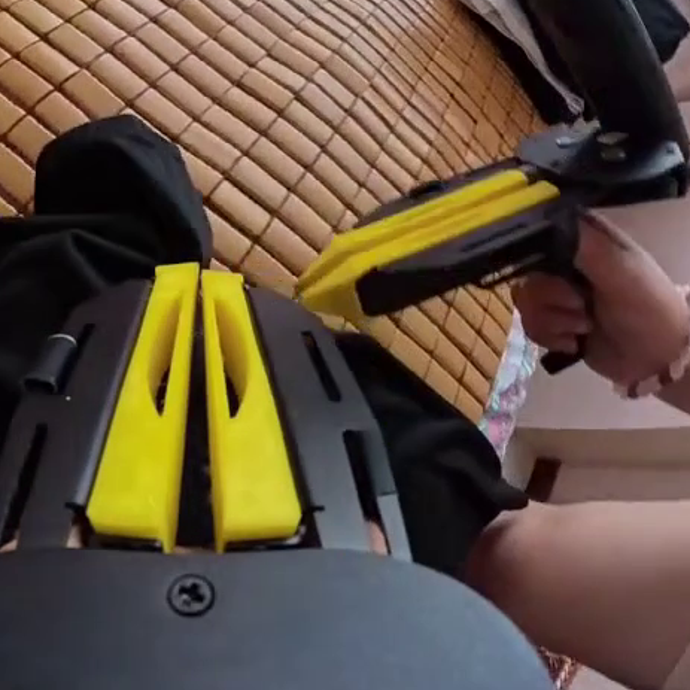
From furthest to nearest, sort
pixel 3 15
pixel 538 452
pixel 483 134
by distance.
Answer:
pixel 538 452 > pixel 483 134 > pixel 3 15

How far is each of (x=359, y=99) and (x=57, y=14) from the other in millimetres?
252

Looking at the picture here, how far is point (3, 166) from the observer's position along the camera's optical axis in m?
0.164

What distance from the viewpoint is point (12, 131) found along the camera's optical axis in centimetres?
16.6

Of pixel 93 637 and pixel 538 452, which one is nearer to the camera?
pixel 93 637

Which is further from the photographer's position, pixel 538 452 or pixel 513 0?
pixel 538 452

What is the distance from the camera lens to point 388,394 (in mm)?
299

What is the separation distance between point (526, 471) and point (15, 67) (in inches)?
64.37

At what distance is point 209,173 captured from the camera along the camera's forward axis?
0.783 feet

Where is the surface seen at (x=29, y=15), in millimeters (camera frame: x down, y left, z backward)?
(-222, 200, -165)

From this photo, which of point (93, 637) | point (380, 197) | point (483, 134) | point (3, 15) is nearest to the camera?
point (93, 637)

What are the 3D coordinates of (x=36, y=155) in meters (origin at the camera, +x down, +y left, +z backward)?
(-0.105, 0.172, -0.175)

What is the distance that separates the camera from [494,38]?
499mm

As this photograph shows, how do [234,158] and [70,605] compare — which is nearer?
[70,605]

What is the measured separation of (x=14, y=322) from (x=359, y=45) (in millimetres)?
368

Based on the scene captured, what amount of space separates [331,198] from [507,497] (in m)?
0.318

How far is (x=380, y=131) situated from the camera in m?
0.330

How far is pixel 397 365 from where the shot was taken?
0.989ft

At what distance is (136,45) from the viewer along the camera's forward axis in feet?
0.695

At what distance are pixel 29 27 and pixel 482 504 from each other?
51.9cm

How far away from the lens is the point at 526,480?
4.666 ft

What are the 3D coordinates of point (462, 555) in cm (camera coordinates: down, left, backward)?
(18.3, -11.2, -35.6)

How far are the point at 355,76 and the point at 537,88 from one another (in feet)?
1.158
